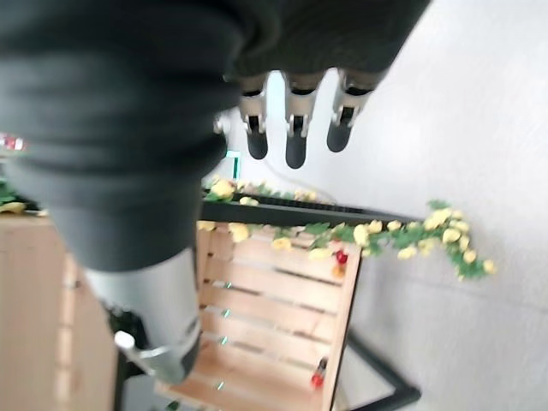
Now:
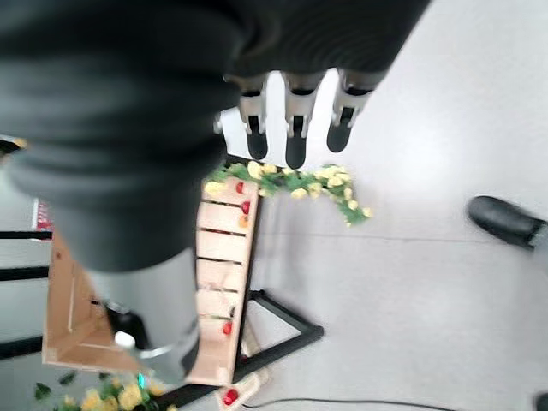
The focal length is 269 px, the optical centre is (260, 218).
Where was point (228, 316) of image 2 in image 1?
[317, 367]
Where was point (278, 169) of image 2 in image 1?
[383, 225]
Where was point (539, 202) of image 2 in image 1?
out of view
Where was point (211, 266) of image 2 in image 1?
[301, 312]
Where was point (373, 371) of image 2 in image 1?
out of view
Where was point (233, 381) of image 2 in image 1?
out of view
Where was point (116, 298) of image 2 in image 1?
on the gripper
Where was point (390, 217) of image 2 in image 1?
[522, 279]
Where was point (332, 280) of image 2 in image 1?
[436, 337]
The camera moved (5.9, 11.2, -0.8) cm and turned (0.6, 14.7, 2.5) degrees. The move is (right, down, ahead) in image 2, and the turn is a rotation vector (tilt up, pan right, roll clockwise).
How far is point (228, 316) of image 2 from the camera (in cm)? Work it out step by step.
In image 1: (317, 367)
Lens distortion: small
Without the rotation = (317, 367) rotated by (-0.6, -14.7, -2.5) degrees = (254, 366)
Shift in y = 366 - 316 = 50 px
Pixels from centre = 366 - 218 = 148 px
Depth = (focal length · move down - pixels from centre · move ahead) / shift = (269 · 11.2 - 148 · (-0.8)) / 50 = (3012.8 - (-118.4)) / 50 = 3131.2 / 50 = 62.6 cm
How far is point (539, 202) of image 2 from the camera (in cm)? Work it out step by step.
In image 1: out of view, so can't triangulate
Depth by eye ≈ 49.5 cm
